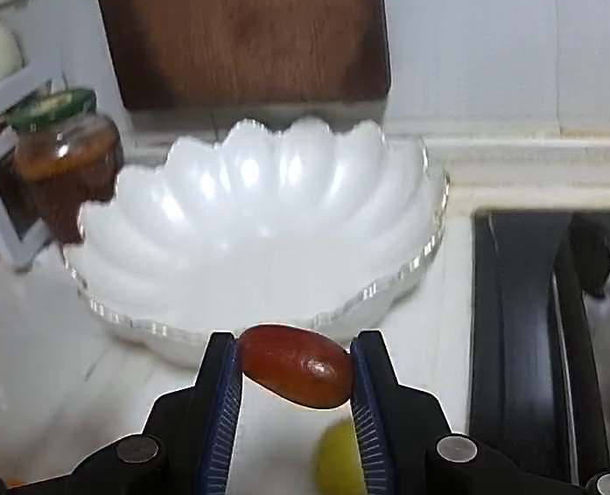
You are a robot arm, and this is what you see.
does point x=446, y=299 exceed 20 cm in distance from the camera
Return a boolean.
True
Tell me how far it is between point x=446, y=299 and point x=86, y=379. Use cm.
Roughly 26.1 cm.
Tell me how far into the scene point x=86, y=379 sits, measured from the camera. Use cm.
I'd say 35.4 cm.
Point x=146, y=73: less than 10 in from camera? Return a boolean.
False
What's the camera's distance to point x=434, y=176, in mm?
It's roughly 384 mm from the lens.
